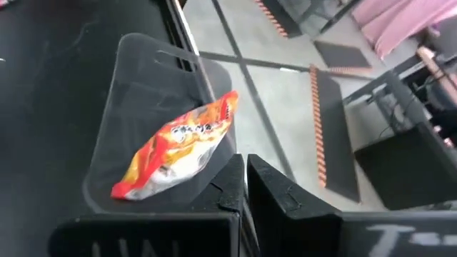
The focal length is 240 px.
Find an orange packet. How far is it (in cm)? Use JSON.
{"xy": [170, 159], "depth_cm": 21.6}
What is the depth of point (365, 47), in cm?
394.8
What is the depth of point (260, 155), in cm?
155.9
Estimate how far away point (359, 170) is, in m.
2.100
